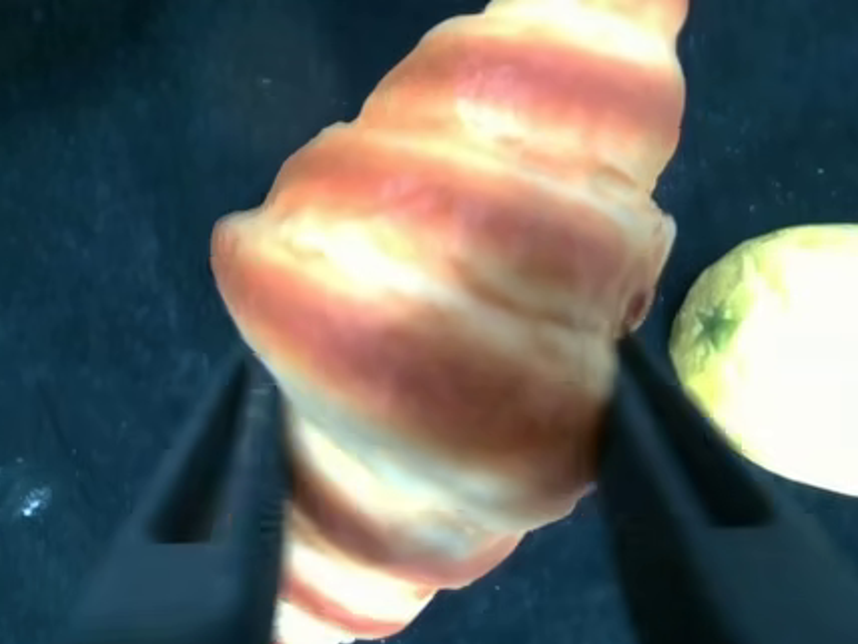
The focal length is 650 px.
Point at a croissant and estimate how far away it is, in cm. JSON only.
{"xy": [450, 342], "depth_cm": 8.6}
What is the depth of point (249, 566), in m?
0.073
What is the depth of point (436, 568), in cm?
10.6
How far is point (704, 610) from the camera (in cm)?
6.6
